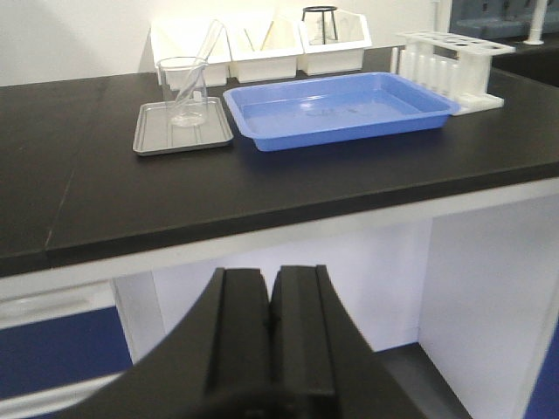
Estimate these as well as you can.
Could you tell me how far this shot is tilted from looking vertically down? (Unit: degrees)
58
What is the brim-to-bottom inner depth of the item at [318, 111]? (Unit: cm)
3
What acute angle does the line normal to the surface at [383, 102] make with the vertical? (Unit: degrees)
2
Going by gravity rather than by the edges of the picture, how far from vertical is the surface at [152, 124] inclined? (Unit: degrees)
89
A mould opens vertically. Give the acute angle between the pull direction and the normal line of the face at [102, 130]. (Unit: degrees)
0
